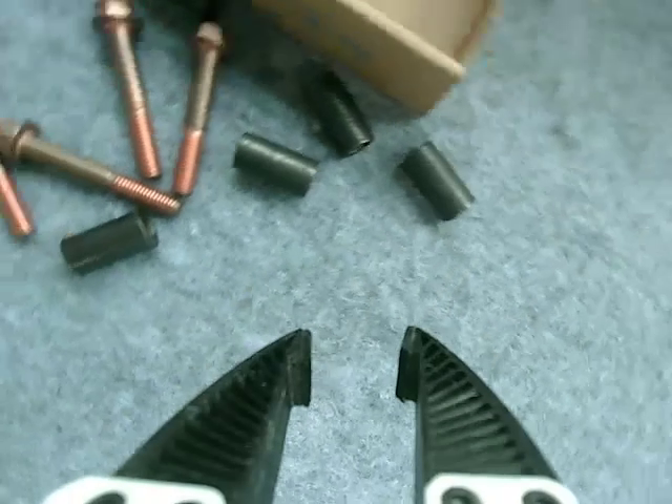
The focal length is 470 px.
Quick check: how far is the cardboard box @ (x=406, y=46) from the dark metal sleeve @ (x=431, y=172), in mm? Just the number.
58
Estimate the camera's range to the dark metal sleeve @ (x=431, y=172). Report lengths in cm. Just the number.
21.2
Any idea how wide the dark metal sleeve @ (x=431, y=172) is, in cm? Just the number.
1.7
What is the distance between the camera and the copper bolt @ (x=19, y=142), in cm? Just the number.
19.1
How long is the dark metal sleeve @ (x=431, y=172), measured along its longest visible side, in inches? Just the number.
1.4
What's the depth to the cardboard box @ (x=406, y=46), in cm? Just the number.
17.1
